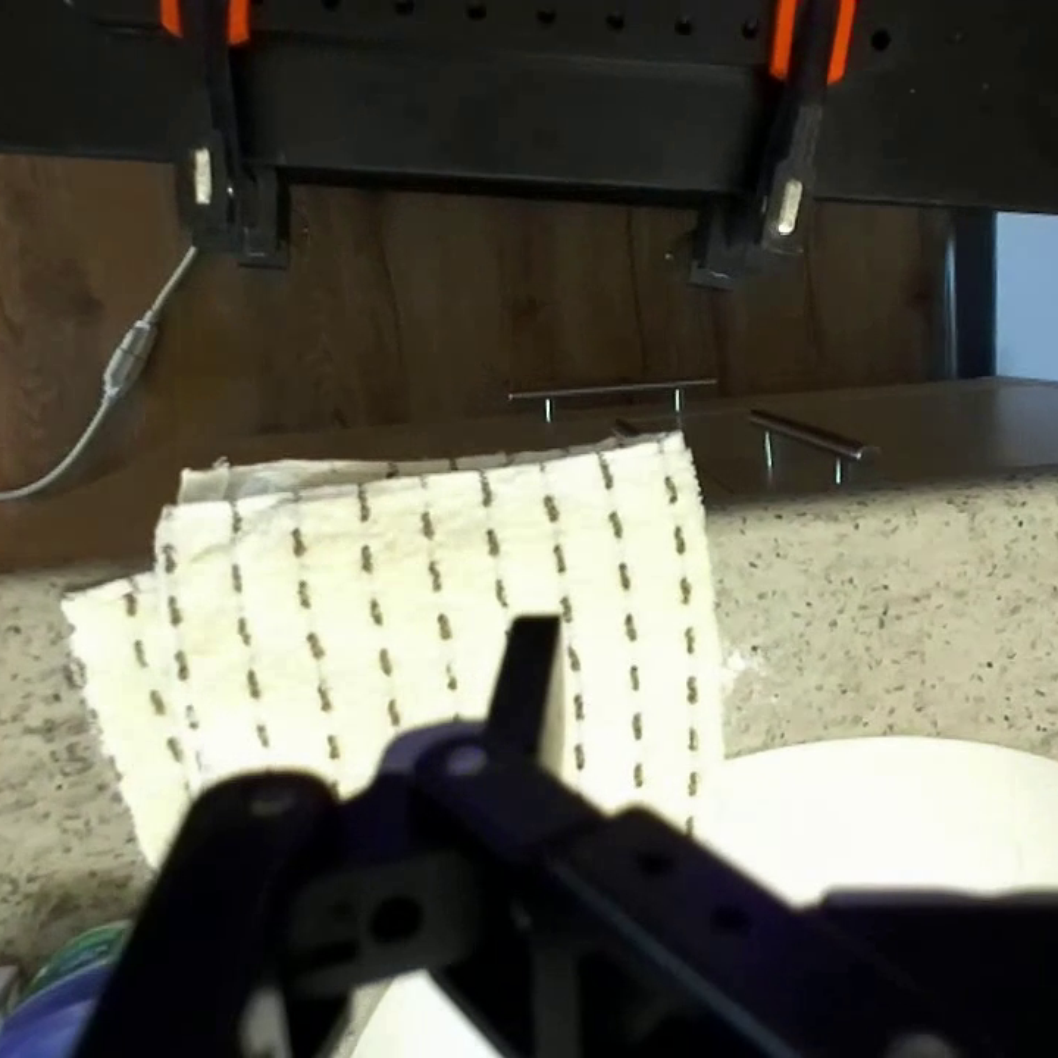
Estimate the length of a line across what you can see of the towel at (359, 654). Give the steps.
Actual size ~ 22.9 cm
Edges: (78, 675), (716, 629)
Size in pixels = sqrt((716 - 78)**2 + (675 - 629)**2) = 640 px
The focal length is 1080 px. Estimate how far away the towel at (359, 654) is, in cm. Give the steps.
Depth = focal length * actual size / size in pixels = 1080 * 22.9 / 640 = 38.6 cm
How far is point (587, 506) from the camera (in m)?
0.390
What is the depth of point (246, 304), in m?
1.256
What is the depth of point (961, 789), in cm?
45.4
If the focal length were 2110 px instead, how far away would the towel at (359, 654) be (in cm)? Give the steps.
Depth = focal length * actual size / size in pixels = 2110 * 22.9 / 640 = 75.5 cm
